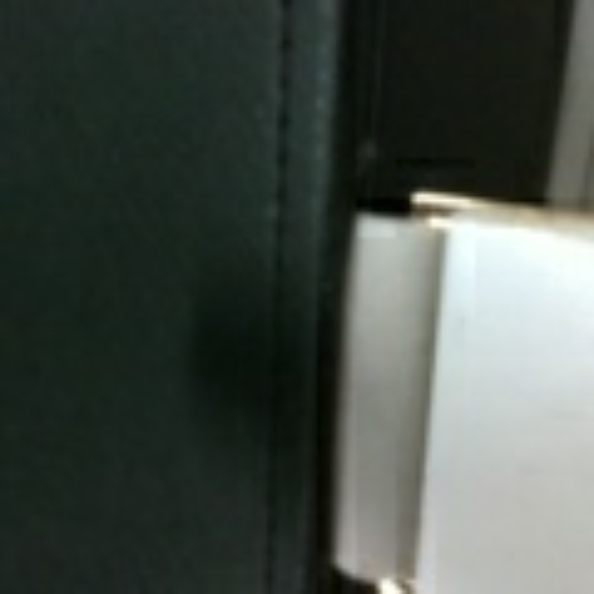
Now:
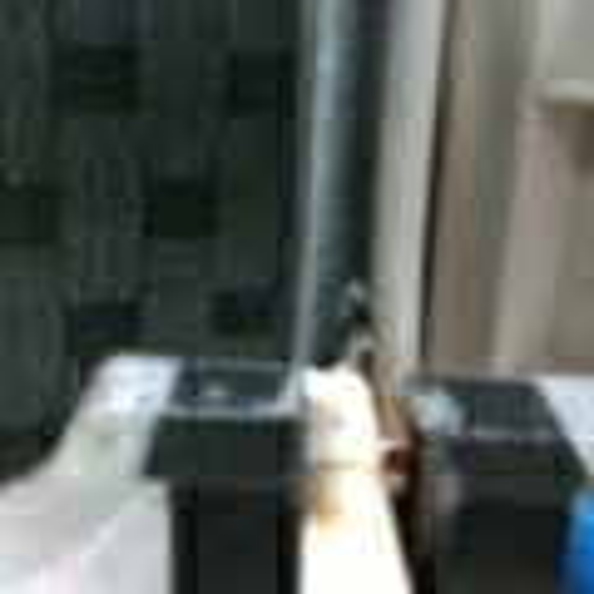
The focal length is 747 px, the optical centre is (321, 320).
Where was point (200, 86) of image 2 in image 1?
out of view
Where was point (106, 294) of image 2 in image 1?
out of view
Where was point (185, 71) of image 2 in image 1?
out of view
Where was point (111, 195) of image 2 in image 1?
out of view
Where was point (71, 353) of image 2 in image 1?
out of view
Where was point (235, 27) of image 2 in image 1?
out of view
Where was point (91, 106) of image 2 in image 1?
out of view
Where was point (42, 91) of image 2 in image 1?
out of view
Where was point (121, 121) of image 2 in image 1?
out of view
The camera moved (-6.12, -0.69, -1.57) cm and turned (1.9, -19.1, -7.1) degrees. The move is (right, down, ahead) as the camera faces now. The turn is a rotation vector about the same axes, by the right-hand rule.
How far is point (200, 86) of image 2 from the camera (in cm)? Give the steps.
Same point in image 1: out of view, so can't triangulate
Depth by eye ≈ 33.8 cm
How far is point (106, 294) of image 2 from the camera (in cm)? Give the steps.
Same point in image 1: out of view, so can't triangulate
Depth by eye ≈ 35.8 cm
